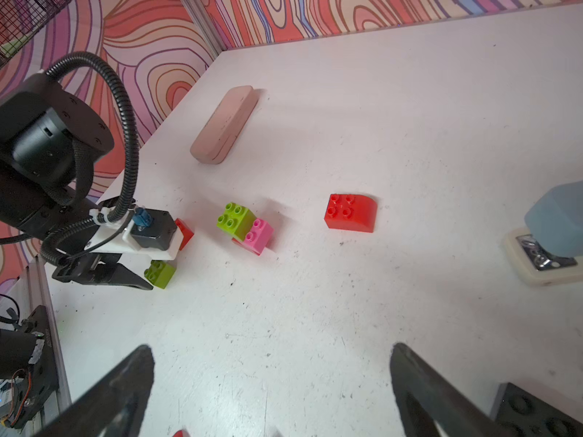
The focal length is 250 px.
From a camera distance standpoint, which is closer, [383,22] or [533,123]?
[533,123]

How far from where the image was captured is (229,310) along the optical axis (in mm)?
286

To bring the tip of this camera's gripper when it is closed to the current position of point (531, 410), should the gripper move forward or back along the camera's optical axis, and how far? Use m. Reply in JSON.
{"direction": "forward", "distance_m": 0.059}

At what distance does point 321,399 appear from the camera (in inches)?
8.27

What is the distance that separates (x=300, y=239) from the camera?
0.29 meters

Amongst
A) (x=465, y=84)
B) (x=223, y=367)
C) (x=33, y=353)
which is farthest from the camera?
(x=33, y=353)

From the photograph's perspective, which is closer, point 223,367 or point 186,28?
point 223,367

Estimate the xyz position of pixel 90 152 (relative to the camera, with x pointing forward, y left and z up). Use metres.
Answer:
(0.201, 0.176, 0.054)

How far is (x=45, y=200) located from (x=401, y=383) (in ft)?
1.05

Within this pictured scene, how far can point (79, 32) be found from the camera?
51.4cm

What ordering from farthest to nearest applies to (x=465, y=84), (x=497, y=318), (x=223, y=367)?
1. (x=465, y=84)
2. (x=223, y=367)
3. (x=497, y=318)

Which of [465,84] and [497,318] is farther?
[465,84]

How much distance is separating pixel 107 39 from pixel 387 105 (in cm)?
66.0

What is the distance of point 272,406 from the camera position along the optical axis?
0.22 m

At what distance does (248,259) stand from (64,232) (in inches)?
7.71

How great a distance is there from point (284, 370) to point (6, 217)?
0.29 meters

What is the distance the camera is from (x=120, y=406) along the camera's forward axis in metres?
0.07

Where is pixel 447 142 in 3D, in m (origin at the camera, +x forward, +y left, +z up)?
(0.282, -0.170, 0.078)

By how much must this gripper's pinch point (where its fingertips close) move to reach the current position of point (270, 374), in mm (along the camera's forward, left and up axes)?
(140, 14, -89)

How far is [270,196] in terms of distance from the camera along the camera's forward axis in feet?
1.15

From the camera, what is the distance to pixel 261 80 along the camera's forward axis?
528mm

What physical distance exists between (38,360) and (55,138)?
39.0 centimetres

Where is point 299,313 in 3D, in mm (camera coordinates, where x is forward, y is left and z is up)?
(253, -7, -91)

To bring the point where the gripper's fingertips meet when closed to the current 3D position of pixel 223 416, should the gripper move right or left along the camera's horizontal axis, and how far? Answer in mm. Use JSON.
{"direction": "left", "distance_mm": 60}

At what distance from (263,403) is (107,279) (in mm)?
215

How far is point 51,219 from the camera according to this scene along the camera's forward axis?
0.23 m

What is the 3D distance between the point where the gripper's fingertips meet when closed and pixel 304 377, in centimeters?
15.4
